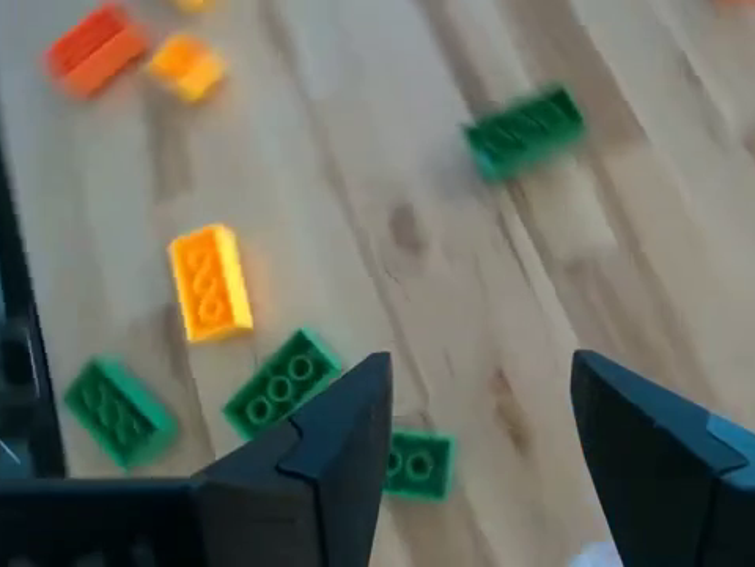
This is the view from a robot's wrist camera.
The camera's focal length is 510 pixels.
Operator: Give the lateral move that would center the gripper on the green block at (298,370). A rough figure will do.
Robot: 0.09 m left or so.
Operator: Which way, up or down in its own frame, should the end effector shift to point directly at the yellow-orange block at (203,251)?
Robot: Shift down.
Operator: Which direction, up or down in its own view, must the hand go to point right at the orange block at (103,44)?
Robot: Move up in the image.
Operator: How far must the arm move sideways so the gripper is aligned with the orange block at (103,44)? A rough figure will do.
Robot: Maybe 0.24 m left.
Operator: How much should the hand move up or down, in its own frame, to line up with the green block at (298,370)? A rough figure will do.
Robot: It's 0.09 m down in the gripper's frame.
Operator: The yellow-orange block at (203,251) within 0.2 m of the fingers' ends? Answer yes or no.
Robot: no
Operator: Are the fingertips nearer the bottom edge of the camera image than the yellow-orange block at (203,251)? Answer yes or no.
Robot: Yes.
